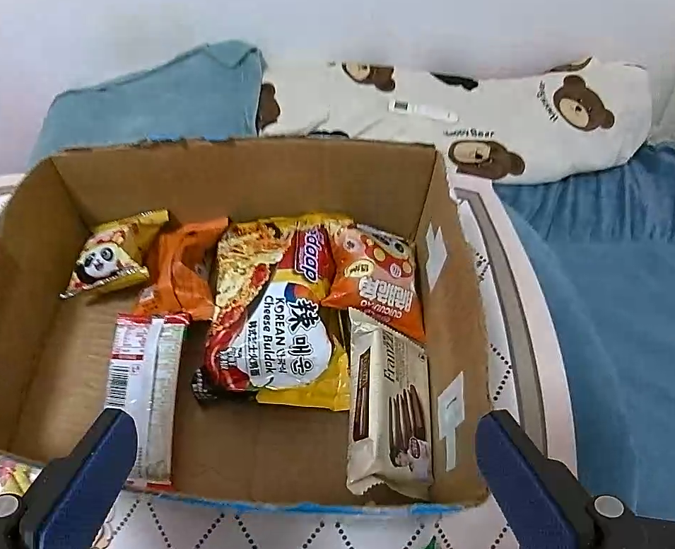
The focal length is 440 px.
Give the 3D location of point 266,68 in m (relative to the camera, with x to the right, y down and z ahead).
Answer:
(-0.176, -0.535, 1.030)

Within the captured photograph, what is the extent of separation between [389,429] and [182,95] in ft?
3.38

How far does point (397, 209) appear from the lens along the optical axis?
0.34 metres

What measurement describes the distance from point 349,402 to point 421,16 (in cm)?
99.2

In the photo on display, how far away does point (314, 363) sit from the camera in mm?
279

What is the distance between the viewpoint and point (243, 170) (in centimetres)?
31.9

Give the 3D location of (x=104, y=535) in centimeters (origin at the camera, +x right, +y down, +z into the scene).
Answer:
(-16.5, 18.8, 23.7)

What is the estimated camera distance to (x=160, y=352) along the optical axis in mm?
291

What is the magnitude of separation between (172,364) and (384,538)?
0.19m

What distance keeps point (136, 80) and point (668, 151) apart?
1.49m

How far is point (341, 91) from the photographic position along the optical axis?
987 millimetres

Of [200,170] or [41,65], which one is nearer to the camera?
[200,170]

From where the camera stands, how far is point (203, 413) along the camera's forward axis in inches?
11.02

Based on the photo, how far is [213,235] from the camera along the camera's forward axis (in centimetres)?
34.5

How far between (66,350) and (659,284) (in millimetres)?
969

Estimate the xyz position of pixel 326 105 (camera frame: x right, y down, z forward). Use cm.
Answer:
(-2.1, -39.9, 97.2)

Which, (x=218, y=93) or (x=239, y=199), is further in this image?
(x=218, y=93)

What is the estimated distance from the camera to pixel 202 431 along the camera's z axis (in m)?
0.27

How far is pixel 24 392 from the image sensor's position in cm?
27.6

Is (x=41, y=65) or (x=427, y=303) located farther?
(x=41, y=65)

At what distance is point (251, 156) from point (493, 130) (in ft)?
2.50
